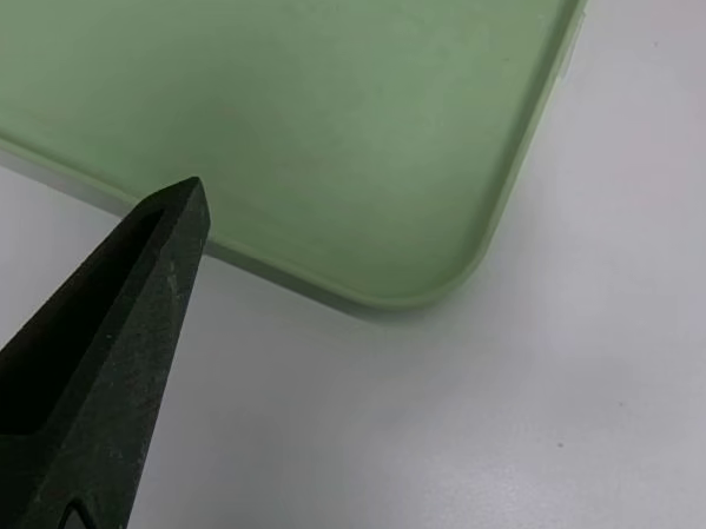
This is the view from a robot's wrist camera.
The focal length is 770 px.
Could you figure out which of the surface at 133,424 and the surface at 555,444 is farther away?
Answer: surface at 555,444
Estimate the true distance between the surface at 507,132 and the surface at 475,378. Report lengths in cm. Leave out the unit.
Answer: 9.0
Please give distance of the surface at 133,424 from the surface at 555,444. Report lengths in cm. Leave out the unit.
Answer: 19.0
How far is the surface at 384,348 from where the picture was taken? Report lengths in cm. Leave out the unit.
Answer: 26.0
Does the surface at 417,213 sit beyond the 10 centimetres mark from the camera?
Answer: yep
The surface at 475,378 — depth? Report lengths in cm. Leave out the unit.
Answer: 25.7
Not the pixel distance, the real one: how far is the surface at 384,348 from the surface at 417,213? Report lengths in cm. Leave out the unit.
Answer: 4.8
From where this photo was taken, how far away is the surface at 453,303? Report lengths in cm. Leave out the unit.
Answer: 26.3
